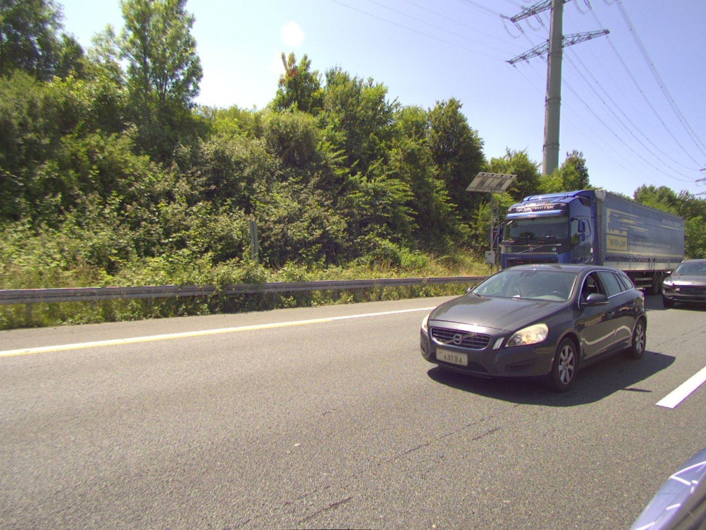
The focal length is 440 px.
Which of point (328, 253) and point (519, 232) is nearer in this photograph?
point (519, 232)

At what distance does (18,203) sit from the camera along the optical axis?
13302mm

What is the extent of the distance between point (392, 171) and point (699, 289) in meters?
16.9

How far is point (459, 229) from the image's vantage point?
30.4m

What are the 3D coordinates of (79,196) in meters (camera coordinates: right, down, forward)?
(-9.26, -2.23, 14.39)

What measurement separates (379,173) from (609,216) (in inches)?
522

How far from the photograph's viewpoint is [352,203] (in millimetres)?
22615

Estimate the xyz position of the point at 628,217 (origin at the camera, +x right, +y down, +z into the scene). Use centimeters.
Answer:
(1090, -180, 1792)

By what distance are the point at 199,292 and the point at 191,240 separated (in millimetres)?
2738

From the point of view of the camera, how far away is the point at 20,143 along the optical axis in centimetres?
1454

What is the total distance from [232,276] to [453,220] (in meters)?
21.1

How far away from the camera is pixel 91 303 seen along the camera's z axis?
34.4ft

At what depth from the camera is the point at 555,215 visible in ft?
49.5

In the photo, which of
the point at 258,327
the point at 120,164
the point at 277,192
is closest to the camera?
the point at 258,327

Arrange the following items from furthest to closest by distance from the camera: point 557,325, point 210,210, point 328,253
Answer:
point 328,253, point 210,210, point 557,325

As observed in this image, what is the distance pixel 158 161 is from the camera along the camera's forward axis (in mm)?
18256

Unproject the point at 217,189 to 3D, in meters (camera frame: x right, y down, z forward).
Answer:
(-5.88, -3.17, 18.73)

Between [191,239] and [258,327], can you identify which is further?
[191,239]

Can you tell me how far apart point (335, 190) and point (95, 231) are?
1138 cm

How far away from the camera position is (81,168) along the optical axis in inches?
593

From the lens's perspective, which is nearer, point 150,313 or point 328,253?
point 150,313

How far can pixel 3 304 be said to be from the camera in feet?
30.9

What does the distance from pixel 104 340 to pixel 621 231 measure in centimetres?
1790
